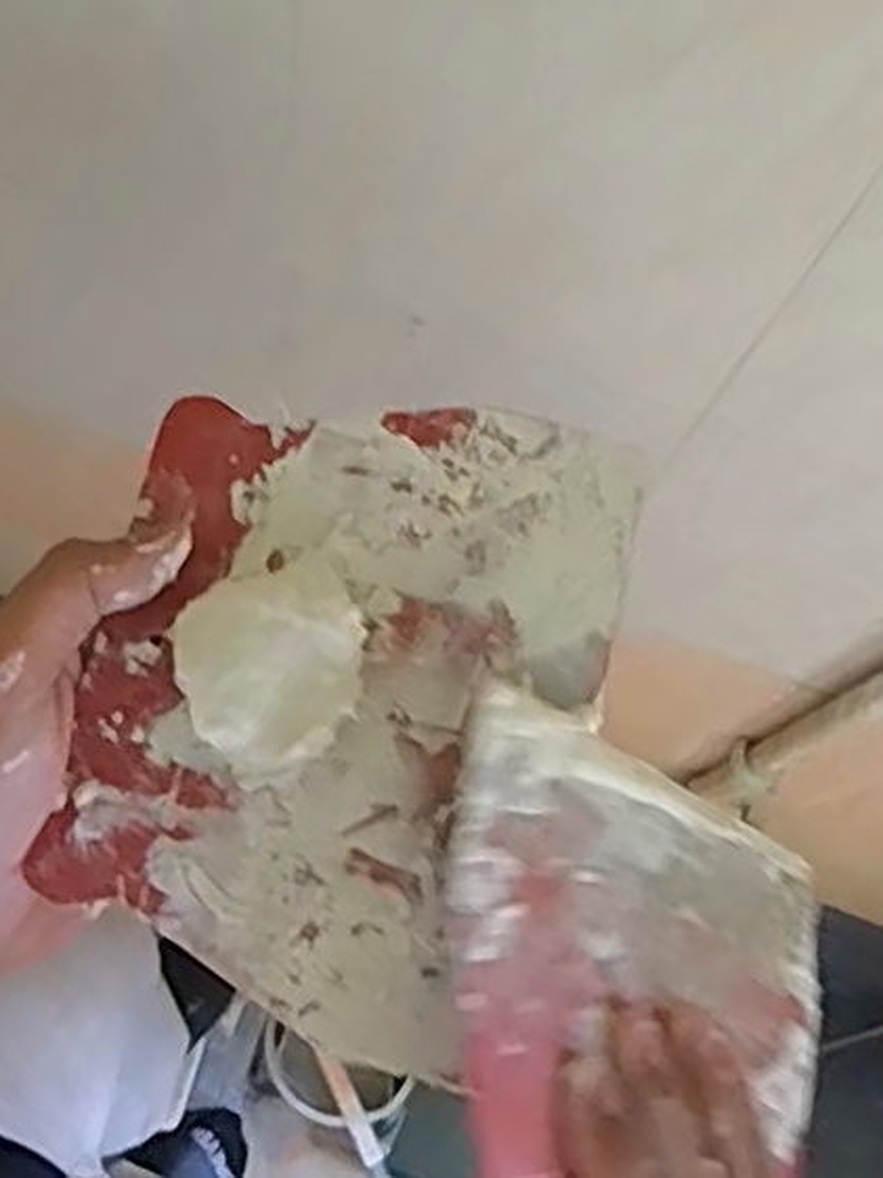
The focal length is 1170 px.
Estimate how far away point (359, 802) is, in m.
0.29
